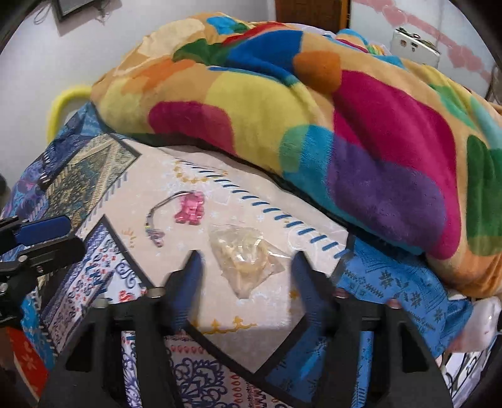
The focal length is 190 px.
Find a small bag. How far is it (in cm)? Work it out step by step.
Pixel: (248, 254)
Endpoints: (221, 269), (262, 236)
Apparent size = √((262 - 221)² + (269 - 236)²) = 53 px
Physical size ≈ 3.6 cm
Distance = focal length · physical size / apparent size = 190 · 3.6 / 53 = 12.9 cm
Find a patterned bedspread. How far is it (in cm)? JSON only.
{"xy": [238, 314], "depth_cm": 10.9}
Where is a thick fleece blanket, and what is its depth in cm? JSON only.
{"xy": [314, 110], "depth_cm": 15.5}
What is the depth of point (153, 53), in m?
0.298
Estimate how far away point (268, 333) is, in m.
0.101
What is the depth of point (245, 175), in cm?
20.3
